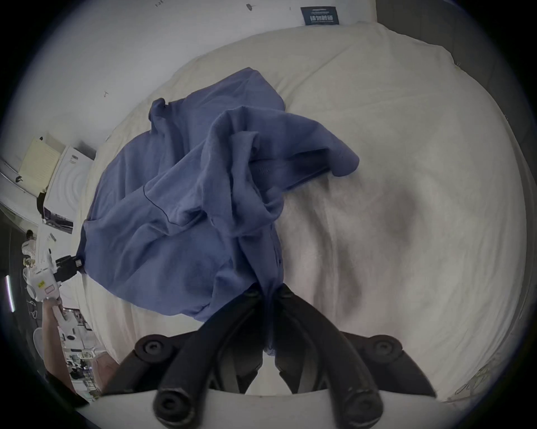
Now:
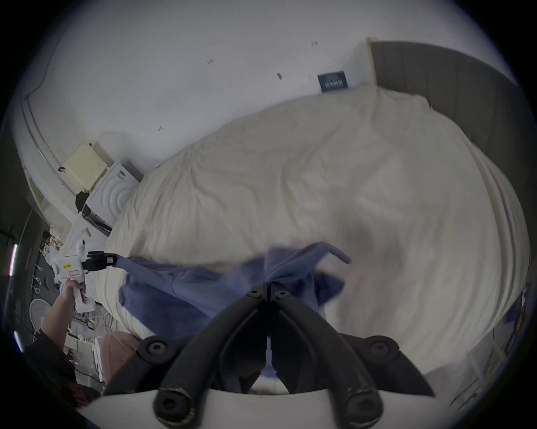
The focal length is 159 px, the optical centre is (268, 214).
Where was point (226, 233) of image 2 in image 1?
hidden
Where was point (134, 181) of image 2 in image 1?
[88, 162]
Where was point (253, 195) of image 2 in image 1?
hidden
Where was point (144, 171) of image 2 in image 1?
[96, 146]
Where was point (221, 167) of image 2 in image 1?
hidden
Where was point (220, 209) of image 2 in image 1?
hidden
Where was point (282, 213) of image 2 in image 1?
hidden
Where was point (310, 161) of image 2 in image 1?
[301, 90]
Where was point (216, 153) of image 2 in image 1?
hidden
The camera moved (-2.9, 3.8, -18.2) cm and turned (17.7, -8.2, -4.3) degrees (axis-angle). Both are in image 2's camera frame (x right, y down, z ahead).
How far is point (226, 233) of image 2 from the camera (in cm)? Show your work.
Same point in image 1: hidden, so can't triangulate
Estimated depth ~ 34.2 cm
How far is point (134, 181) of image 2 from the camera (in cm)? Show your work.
Same point in image 1: (88, 162)
Lens distortion: too large to triangulate
Estimated depth ~ 120.5 cm
